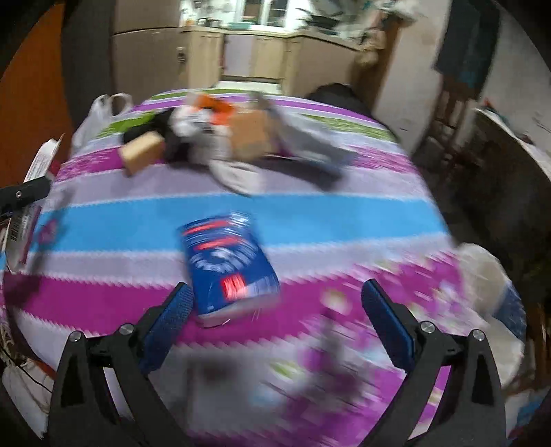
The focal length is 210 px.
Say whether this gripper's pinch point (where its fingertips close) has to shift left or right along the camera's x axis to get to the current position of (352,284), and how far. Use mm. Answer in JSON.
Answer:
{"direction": "right", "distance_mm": 57}

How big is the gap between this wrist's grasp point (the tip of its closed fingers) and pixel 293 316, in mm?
26

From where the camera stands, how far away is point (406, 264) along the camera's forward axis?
6.80 inches

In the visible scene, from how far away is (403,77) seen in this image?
976 mm

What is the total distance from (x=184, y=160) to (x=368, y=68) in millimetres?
1506

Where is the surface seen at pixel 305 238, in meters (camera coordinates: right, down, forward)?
(0.024, 0.010, 0.176)

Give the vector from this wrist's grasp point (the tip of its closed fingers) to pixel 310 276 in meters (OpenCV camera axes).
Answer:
(0.024, 0.001, 0.024)

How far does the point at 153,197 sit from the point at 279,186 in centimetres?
12.8

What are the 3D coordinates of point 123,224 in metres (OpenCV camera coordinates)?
(-0.141, -0.002, 0.155)

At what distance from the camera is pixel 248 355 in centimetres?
11.2

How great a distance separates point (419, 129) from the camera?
4.208 ft

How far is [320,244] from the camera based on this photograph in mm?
174

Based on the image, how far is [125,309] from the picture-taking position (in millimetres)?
112

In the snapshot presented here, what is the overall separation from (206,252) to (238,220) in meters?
0.034

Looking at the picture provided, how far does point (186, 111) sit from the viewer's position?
0.707 feet

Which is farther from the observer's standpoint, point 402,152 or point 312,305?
point 402,152

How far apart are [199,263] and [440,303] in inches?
8.39

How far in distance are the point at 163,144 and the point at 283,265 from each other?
0.187m

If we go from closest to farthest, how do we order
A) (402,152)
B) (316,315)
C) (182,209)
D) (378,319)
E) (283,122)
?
(378,319)
(316,315)
(182,209)
(283,122)
(402,152)

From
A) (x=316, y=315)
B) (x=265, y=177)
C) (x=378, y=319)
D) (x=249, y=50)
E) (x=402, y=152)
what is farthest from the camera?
(x=249, y=50)

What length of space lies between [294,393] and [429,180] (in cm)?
189.0

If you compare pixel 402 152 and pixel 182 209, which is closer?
pixel 182 209

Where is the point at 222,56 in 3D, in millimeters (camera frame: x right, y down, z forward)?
(-752, -2340, 2120)

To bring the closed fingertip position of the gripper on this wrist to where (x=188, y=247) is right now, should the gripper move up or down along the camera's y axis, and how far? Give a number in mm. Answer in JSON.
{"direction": "up", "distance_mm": 23}

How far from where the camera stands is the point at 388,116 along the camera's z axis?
1.235 metres

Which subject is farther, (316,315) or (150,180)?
(150,180)

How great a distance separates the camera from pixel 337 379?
10.7 cm
